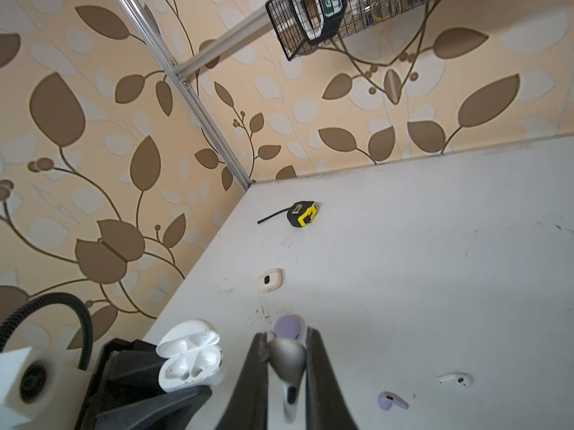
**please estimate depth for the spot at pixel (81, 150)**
56.5cm

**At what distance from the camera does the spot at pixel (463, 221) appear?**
43.8cm

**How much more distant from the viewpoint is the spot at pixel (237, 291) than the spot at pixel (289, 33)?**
16.4cm

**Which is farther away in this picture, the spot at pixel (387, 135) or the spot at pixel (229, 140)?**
the spot at pixel (229, 140)

